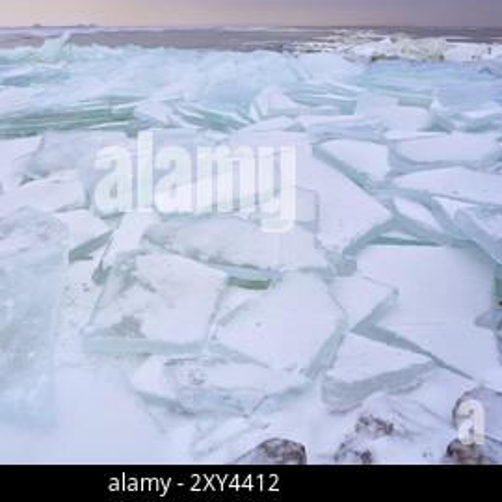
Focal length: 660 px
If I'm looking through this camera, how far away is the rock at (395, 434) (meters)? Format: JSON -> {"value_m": 1.64}
